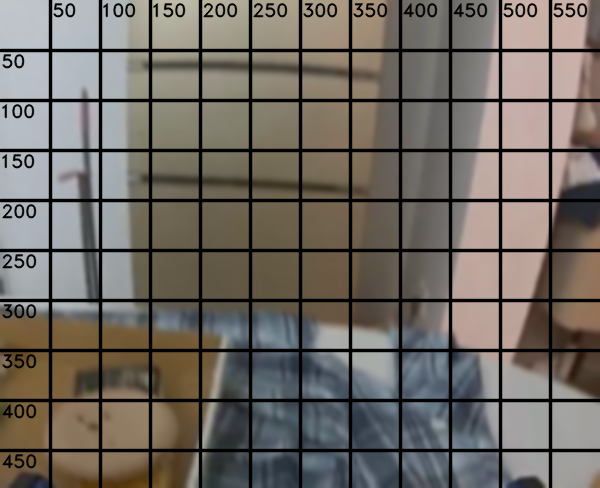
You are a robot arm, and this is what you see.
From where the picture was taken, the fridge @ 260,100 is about 1057 mm away.
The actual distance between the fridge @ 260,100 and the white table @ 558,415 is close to 849 mm.
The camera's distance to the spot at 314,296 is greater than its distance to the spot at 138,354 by 807 mm.
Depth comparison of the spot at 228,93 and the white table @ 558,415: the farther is the spot at 228,93.
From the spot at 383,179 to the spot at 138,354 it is 1347 mm.
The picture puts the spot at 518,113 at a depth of 1135 mm.
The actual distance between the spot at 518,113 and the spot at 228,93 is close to 658 mm.
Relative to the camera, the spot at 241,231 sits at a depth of 1145 mm.
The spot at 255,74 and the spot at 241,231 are 341 mm apart.
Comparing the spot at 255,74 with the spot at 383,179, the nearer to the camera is the spot at 255,74.
